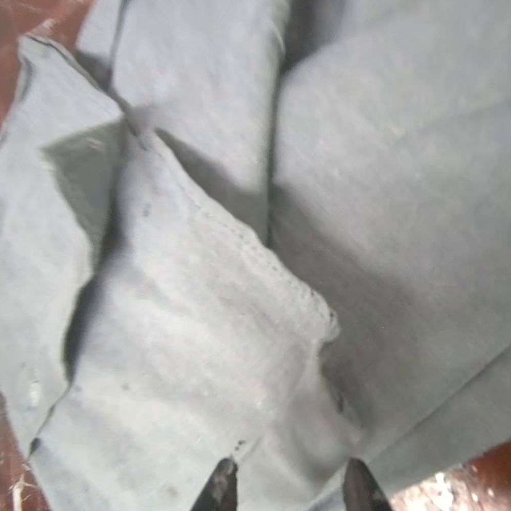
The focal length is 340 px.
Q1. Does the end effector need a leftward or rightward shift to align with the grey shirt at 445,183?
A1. right

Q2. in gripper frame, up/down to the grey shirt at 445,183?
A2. 66 mm up

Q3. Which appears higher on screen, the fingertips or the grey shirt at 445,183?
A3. the grey shirt at 445,183

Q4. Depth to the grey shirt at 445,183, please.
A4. 100 mm

